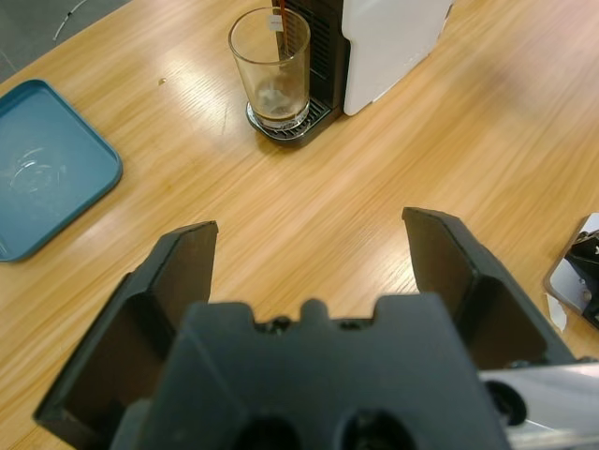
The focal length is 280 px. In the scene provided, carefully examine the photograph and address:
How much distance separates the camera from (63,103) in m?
0.356

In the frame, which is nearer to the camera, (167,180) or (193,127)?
(167,180)

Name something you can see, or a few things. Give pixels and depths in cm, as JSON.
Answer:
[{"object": "little coffee", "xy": [277, 110], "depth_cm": 27.9}]

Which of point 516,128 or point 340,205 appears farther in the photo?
point 516,128

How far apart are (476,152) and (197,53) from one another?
0.390 meters

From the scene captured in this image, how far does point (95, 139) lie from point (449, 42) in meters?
0.484

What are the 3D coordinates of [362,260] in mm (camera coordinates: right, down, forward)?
(58, 17, 283)

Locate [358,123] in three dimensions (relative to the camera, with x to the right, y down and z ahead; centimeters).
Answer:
(6.5, -14.6, 34.0)

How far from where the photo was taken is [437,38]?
359 millimetres

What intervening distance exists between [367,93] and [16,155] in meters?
0.438

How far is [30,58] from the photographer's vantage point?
4.874 ft

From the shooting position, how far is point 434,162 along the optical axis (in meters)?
0.319

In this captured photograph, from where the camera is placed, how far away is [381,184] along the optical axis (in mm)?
311

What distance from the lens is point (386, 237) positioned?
0.291 metres

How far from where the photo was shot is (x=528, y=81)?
1.172 feet

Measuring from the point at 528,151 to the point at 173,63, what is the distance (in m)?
0.467

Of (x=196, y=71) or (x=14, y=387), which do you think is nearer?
(x=14, y=387)

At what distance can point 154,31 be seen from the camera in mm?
404
